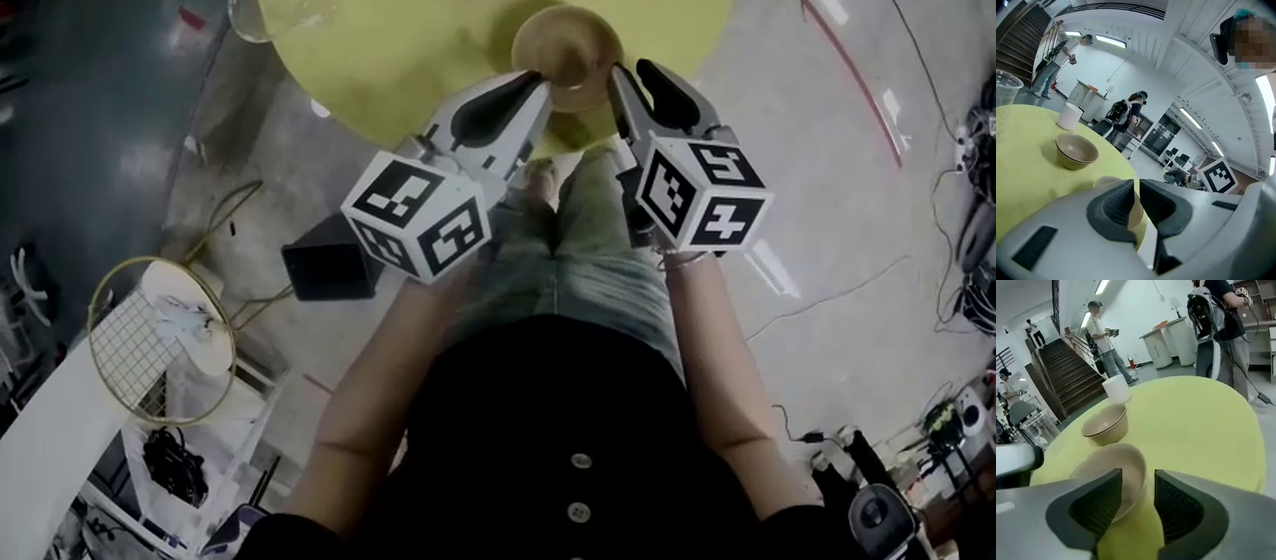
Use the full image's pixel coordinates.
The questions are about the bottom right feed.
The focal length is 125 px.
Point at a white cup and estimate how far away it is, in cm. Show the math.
Location: (1115, 389)
Edges: (1108, 395), (1128, 385)
Apparent span = √((1128 − 1108)² + (395 − 385)²) = 22 px
Physical span ≈ 8.1 cm
Depth = focal length × physical span ÷ apparent span = 125 × 8.1 ÷ 22 = 46.0 cm
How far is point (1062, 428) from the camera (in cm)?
202.1
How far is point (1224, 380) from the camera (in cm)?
104.2
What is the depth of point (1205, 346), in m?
0.908
